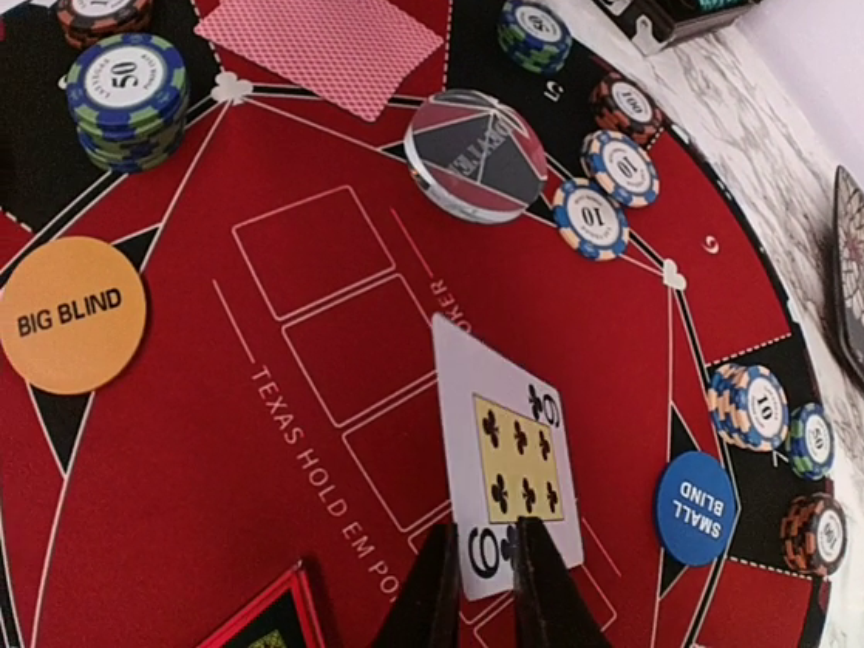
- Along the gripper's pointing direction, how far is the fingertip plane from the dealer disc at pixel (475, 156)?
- 145 mm
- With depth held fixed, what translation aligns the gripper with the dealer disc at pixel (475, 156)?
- left: 3 mm, up: 38 mm
